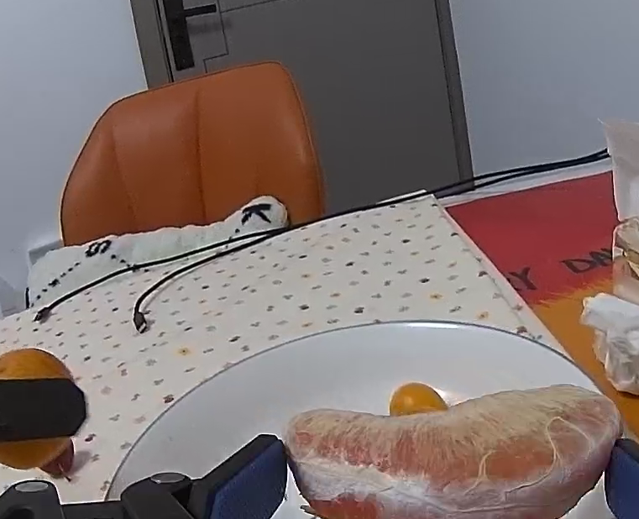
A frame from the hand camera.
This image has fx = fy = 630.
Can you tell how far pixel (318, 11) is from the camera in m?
1.70 m
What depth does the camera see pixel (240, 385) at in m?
0.31 m
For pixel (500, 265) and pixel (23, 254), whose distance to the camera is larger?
pixel (23, 254)
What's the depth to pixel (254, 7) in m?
1.67 m
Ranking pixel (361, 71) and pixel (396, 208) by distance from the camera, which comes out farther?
pixel (361, 71)
